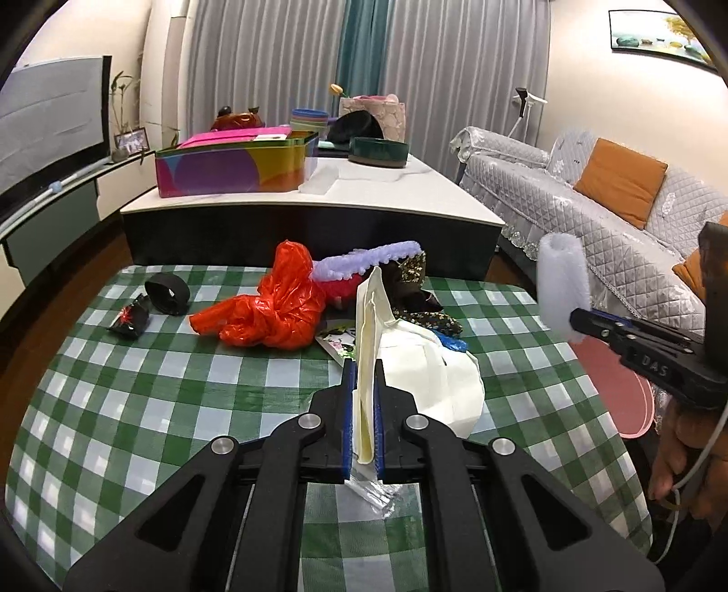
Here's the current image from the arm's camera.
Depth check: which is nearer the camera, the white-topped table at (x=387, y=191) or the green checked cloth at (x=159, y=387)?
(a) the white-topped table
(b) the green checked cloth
(b)
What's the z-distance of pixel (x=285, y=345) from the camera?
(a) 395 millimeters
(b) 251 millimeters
(b)
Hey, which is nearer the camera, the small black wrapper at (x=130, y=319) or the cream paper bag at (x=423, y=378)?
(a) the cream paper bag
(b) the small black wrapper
(a)
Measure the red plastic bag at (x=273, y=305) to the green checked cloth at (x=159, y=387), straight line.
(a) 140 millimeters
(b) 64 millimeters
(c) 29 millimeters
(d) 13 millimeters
(a)
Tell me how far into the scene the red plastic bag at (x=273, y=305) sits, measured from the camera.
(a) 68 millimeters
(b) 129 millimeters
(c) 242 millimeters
(c)
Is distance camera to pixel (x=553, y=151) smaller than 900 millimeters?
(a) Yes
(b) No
(b)
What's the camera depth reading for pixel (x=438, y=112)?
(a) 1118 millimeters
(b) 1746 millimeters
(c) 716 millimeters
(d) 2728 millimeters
(b)
